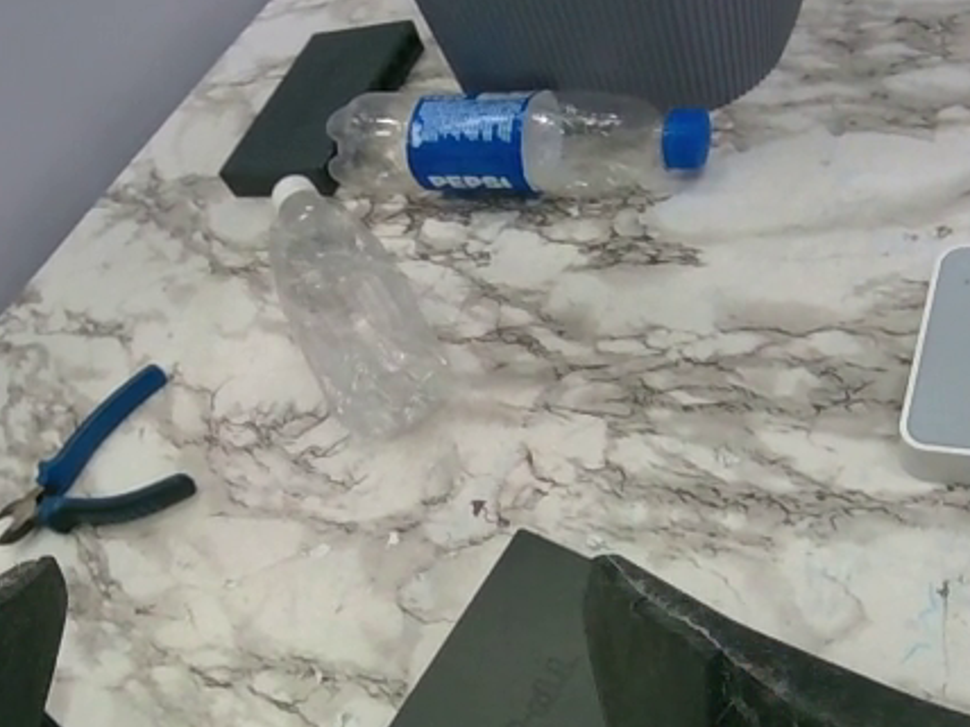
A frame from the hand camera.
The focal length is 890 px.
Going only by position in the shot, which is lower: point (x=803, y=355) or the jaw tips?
The jaw tips.
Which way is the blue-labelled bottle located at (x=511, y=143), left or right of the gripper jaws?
Right.
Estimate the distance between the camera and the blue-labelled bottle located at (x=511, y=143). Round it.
Roughly 0.50 m.
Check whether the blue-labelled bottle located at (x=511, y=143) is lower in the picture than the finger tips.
No.
